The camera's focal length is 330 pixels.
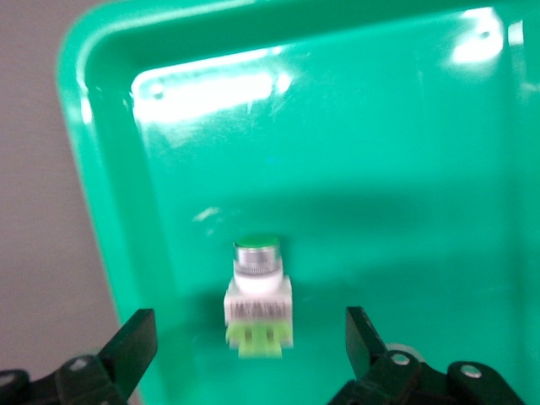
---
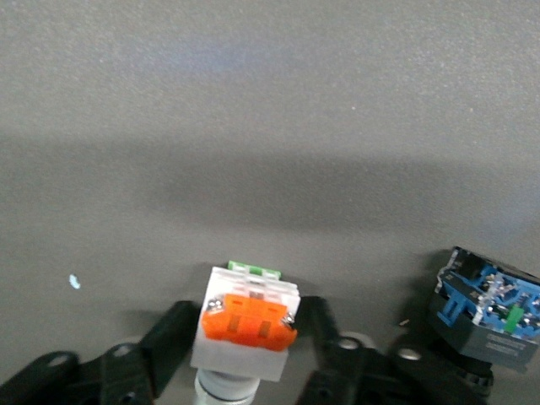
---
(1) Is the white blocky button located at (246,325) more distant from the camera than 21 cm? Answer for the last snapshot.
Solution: No.
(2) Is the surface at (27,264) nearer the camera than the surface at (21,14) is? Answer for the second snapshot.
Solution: No.
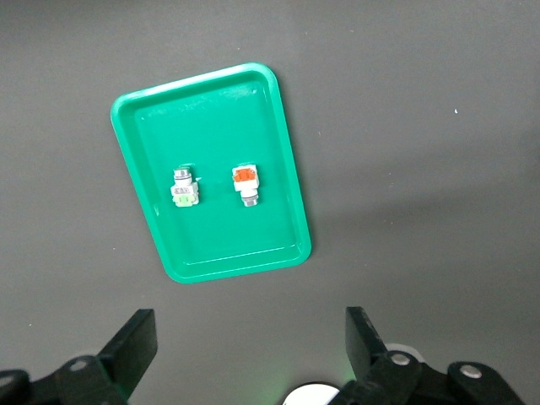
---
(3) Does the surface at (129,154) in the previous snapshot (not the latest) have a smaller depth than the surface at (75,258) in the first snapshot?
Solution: Yes.
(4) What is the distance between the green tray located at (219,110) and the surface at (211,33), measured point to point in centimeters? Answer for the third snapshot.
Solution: 11.1
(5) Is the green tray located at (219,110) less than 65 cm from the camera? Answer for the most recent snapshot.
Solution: Yes.
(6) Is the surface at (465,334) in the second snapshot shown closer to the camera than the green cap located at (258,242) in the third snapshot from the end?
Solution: Yes.
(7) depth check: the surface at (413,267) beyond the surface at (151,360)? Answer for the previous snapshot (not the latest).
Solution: Yes.
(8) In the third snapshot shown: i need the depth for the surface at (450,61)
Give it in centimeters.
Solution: 47.3
